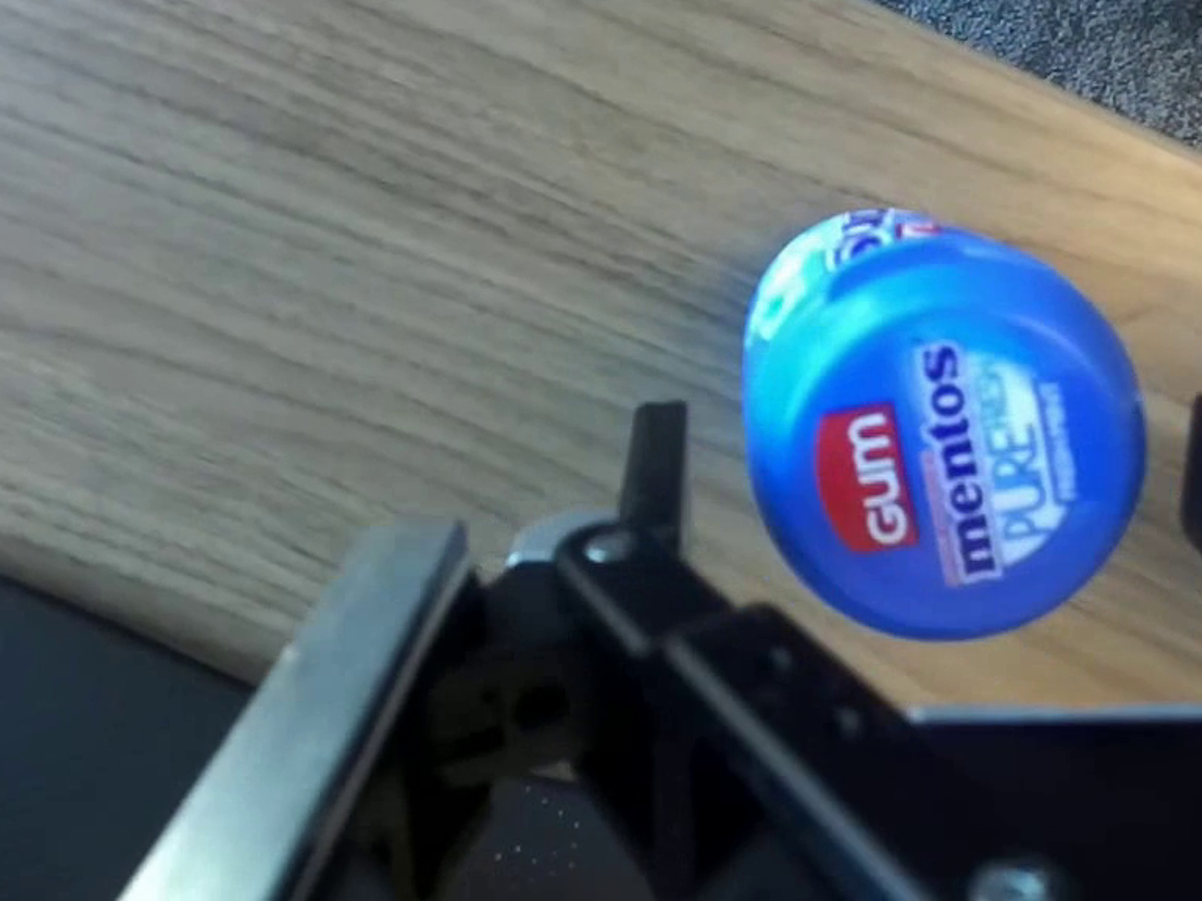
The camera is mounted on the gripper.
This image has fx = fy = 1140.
I need the width of the blue bottle @ <942, 391>. Report lengths in mm.
To fit around the blue bottle @ <942, 391>, the fingers should spread 50 millimeters.

